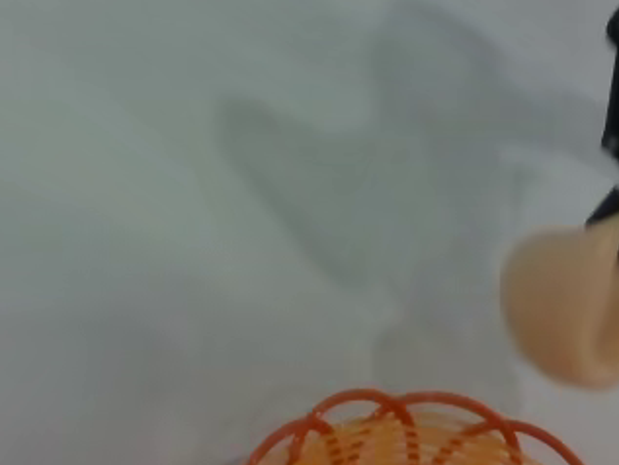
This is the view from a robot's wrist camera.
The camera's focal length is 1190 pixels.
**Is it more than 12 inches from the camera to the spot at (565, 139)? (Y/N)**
Y

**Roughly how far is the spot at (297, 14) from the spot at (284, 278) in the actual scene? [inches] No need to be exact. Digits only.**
7

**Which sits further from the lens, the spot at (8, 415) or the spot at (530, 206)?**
spot at (530, 206)

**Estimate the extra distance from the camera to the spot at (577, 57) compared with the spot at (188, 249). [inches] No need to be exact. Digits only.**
9

